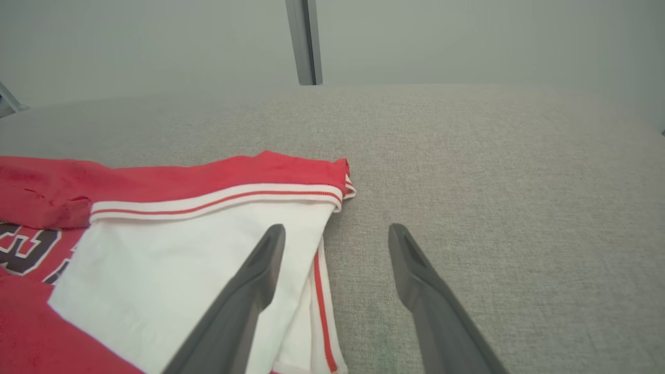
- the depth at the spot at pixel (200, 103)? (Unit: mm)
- 343 millimeters
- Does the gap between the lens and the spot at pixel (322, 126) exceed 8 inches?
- Yes
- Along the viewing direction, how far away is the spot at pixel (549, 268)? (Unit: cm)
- 15.4 centimeters
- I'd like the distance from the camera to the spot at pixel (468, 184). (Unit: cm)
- 20.3 centimeters
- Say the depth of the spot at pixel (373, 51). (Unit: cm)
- 61.0 centimeters
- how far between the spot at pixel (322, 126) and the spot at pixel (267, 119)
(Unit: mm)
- 66 millimeters
